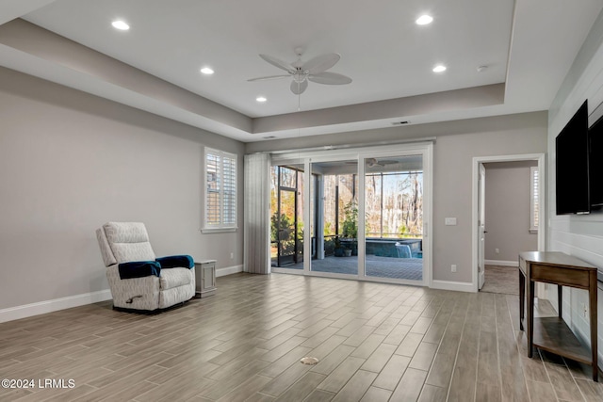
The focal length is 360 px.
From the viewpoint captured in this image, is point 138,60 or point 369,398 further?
point 138,60

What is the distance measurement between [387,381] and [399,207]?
158 inches

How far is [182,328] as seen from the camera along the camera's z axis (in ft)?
12.1

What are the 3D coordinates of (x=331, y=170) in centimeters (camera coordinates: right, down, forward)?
(58, -59, 697)

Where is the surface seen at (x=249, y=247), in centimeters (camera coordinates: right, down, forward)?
(-107, 94, 732)

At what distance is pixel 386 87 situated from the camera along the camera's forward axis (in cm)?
512

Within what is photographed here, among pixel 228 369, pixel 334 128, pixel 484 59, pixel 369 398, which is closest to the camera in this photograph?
pixel 369 398

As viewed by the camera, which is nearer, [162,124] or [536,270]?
[536,270]

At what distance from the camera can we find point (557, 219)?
4344mm

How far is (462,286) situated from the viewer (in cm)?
558

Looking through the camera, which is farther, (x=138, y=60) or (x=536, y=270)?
(x=138, y=60)

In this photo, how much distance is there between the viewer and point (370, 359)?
290cm

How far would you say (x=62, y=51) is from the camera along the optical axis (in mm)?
3758

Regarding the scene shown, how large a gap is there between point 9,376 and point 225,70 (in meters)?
3.72

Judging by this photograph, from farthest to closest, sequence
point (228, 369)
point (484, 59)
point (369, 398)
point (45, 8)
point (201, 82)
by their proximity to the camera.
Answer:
point (201, 82)
point (484, 59)
point (45, 8)
point (228, 369)
point (369, 398)

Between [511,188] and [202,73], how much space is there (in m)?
7.43

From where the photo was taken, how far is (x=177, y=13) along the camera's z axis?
329cm

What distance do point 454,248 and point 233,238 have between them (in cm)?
410

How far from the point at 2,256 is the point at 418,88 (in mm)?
5518

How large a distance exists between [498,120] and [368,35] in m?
2.96

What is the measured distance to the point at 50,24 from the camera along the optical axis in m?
3.50

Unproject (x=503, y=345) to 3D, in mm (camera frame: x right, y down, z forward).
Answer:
(1837, 1310, 3256)

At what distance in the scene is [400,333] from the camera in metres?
3.54
